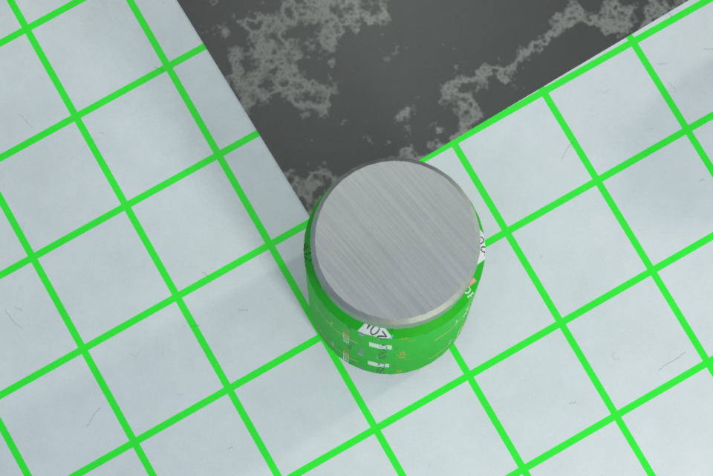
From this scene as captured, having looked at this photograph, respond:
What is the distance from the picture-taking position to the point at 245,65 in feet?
3.340

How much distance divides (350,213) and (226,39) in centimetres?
18.9

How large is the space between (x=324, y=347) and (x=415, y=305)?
0.472 ft

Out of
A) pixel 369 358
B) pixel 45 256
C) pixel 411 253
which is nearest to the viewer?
pixel 411 253

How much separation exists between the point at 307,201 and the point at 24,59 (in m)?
0.153

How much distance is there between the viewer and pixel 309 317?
99.5 cm

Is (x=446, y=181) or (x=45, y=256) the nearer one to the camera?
(x=446, y=181)

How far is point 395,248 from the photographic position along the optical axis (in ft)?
2.821

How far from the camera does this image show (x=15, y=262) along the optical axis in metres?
0.999

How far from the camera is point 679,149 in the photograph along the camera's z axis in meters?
1.011

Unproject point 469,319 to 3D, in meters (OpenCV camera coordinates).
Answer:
(0.053, 0.038, 0.995)

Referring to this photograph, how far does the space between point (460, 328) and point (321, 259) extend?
125mm

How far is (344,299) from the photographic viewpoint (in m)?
0.856

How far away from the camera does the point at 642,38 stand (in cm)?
102.2

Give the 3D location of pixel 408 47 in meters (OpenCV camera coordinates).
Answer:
(0.025, -0.092, 1.020)

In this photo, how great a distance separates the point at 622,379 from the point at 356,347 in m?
0.143

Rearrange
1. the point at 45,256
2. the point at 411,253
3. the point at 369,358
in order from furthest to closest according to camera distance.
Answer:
the point at 45,256, the point at 369,358, the point at 411,253

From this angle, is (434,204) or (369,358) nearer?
(434,204)

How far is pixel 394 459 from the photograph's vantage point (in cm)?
98.2

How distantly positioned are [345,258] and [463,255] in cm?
4.8

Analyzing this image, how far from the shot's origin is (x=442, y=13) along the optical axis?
1.023 metres

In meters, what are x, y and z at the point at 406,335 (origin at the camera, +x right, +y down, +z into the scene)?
(0.021, 0.040, 0.872)

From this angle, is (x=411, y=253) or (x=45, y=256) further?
(x=45, y=256)
